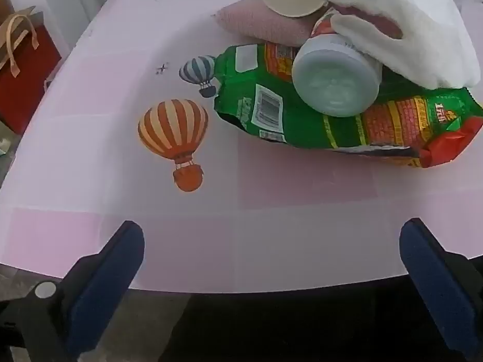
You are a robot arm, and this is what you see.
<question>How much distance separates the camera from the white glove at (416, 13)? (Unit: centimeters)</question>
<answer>Roughly 19.5 cm.</answer>
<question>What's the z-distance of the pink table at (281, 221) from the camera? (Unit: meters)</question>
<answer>Roughly 0.207 m.</answer>
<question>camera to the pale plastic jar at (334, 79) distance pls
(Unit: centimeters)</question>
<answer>Roughly 22.2 cm.</answer>
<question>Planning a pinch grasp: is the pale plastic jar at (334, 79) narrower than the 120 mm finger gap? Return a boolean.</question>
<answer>True</answer>
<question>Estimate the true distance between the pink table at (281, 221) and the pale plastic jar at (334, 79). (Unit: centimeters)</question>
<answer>Roughly 10.5 cm.</answer>
